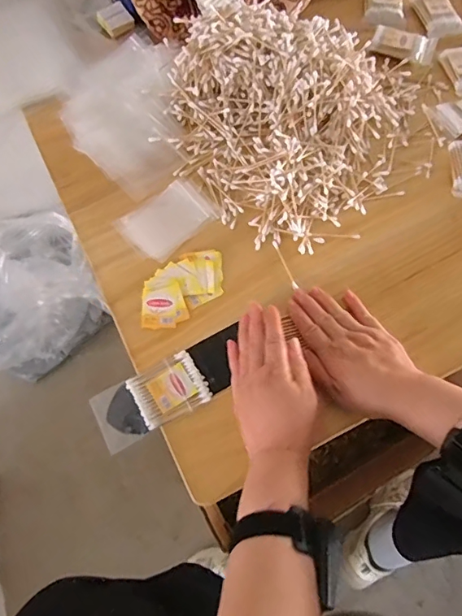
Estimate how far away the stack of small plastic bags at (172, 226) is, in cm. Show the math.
Endpoints: (134, 247), (200, 192)
Actual size: about 10.8 cm
Apparent size = sqrt((200 - 134)^2 + (247 - 192)^2) = 86 px
Focal length: about 470 px
Distance from the camera = focal length * actual size / apparent size = 470 * 10.8 / 86 = 59.0 cm
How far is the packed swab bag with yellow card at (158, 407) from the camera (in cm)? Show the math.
Endpoints: (99, 428), (199, 372)
Actual size: about 12.4 cm
Apparent size = sqrt((199 - 99)^2 + (428 - 372)^2) = 115 px
Distance from the camera = focal length * actual size / apparent size = 470 * 12.4 / 115 = 50.7 cm
